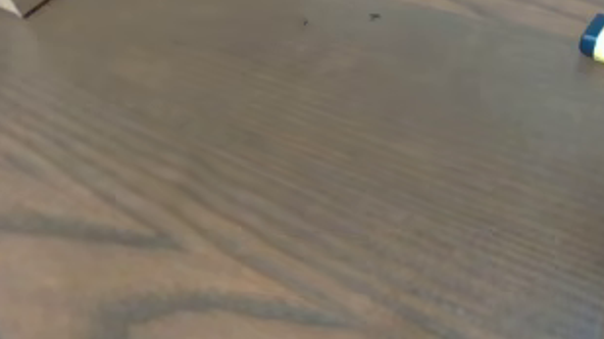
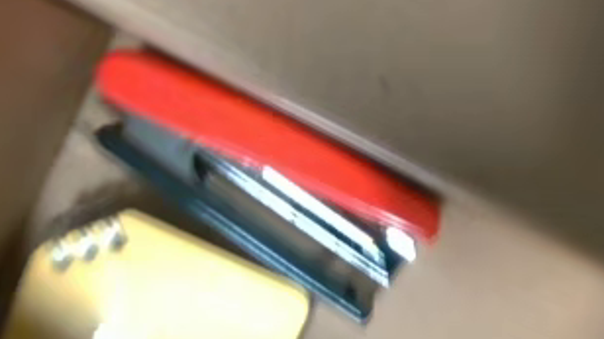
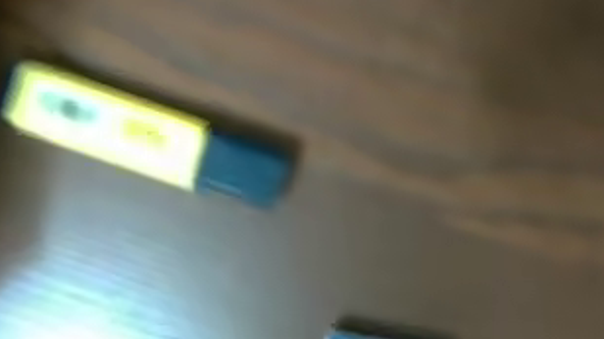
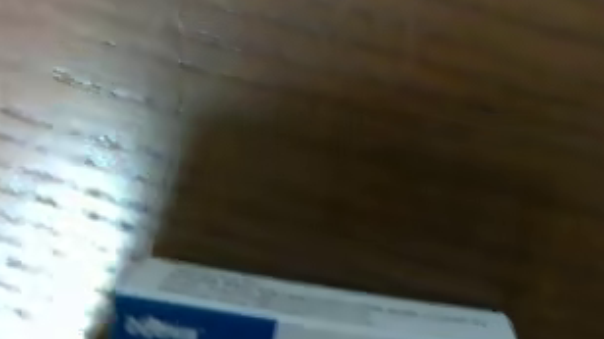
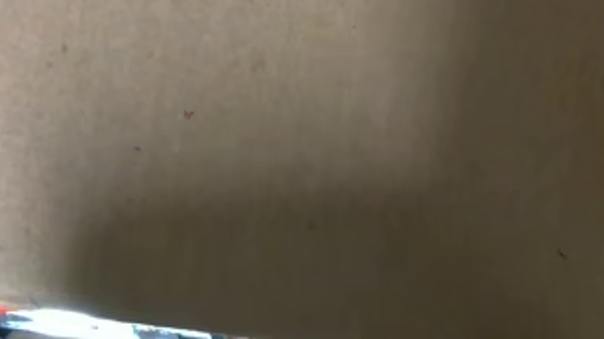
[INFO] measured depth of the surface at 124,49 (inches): 3.3
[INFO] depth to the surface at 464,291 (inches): 3.3
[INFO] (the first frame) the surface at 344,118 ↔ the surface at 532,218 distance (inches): 3.9
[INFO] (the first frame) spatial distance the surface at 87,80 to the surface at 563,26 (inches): 9.8
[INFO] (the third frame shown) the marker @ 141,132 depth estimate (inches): 9.9
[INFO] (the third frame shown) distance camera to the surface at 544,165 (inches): 10.2
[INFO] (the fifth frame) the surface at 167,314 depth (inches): 3.2
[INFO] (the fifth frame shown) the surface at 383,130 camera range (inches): 3.3
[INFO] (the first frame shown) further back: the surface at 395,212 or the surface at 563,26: surface at 563,26
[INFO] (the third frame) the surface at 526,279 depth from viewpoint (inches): 10.3
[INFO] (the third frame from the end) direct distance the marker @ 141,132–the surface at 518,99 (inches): 6.0
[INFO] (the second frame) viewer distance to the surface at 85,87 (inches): 7.7
